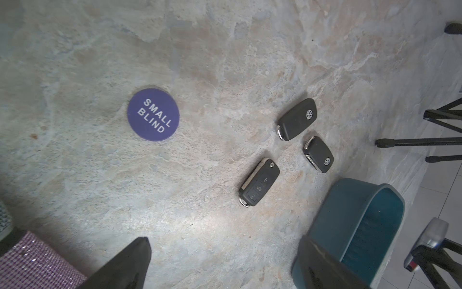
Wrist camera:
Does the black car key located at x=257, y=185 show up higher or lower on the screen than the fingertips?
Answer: higher
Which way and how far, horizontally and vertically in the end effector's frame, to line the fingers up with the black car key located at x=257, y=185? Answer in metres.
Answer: right by 0.04 m and down by 0.04 m
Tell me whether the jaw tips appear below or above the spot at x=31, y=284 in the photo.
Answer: above
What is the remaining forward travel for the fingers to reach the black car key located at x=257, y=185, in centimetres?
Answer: 11 cm
